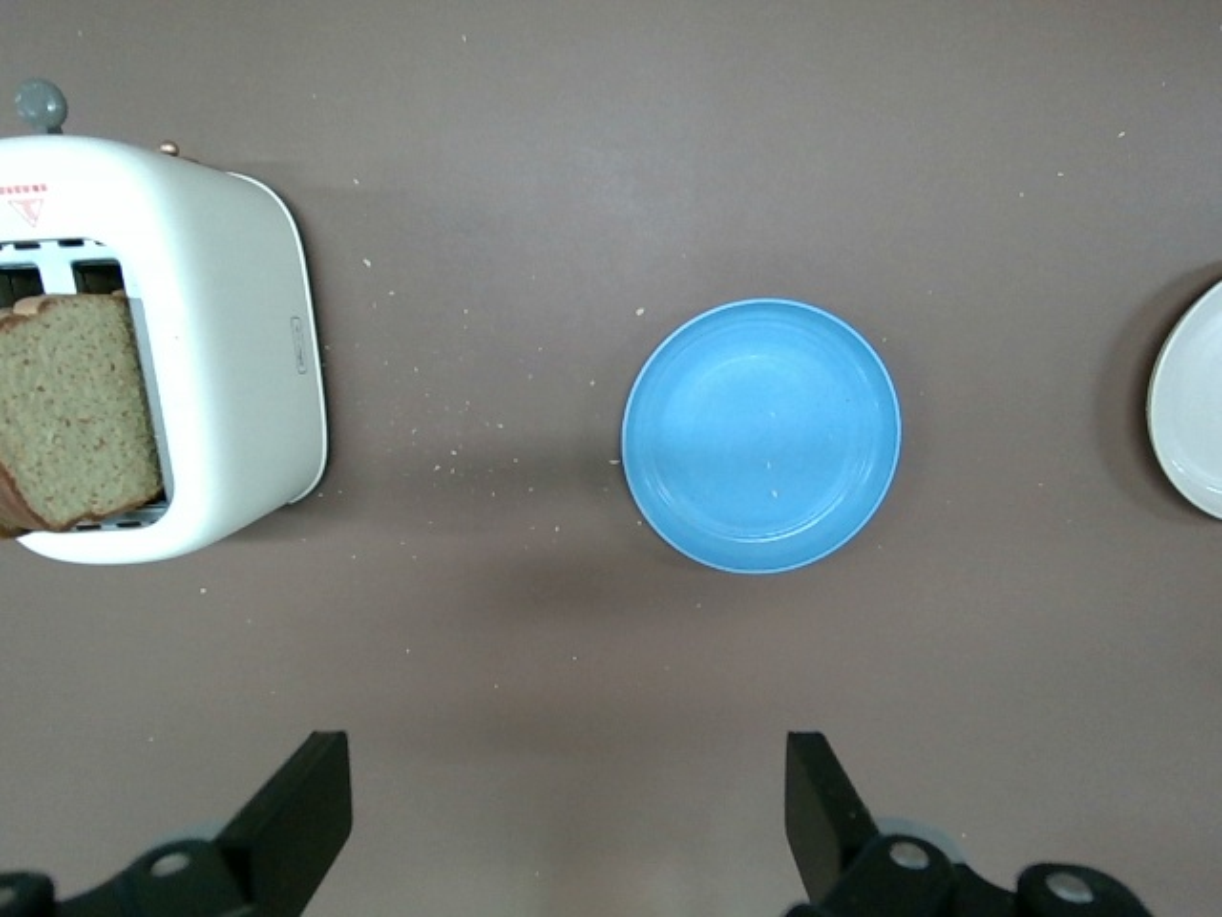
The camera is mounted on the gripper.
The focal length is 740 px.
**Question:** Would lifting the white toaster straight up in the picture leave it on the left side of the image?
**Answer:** yes

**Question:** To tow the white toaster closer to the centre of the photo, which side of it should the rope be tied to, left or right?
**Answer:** right

